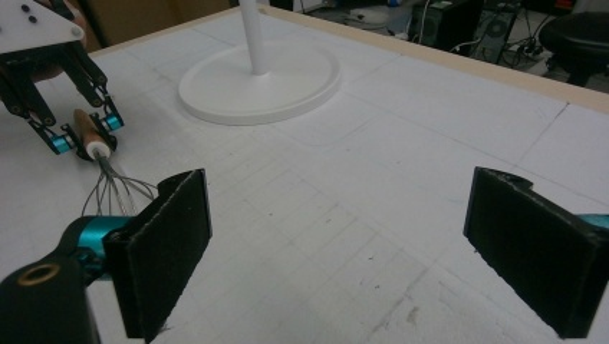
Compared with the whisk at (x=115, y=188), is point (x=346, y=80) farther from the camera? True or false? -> True
